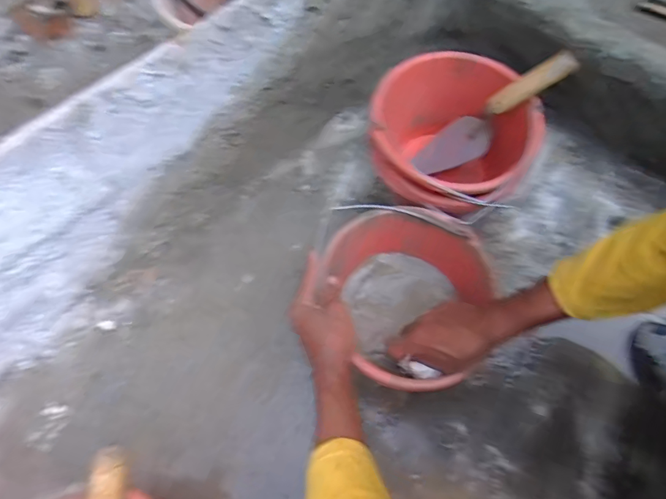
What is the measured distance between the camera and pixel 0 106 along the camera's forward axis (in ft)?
4.11

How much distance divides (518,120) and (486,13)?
10.49 inches

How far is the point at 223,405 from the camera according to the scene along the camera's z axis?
2.396 ft

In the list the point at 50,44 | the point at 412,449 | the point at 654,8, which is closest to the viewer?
the point at 412,449

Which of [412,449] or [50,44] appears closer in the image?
[412,449]

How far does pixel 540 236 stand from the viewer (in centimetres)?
80.5

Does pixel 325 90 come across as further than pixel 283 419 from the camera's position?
Yes

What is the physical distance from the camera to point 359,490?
1.292 ft

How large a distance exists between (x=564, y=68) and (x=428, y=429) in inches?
21.38

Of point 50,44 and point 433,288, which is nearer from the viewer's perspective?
point 433,288

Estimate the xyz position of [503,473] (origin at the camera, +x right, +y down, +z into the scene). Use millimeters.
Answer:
(239, 314, 637)

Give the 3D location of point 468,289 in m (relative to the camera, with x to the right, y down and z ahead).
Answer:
(0.201, 0.059, 0.678)

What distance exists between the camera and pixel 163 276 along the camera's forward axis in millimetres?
800

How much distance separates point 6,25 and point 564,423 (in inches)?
73.65

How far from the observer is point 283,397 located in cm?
72.3

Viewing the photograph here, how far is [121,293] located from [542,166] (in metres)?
0.78

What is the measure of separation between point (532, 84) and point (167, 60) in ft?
1.67

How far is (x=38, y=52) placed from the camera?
1.37 metres

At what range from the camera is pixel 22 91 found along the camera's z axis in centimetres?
127.3

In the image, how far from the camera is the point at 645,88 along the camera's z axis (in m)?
0.69

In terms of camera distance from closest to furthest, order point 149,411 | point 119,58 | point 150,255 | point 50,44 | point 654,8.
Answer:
point 149,411 < point 150,255 < point 654,8 < point 119,58 < point 50,44

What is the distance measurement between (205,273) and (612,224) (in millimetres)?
708

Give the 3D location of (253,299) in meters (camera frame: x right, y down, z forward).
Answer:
(-0.132, 0.084, 0.785)
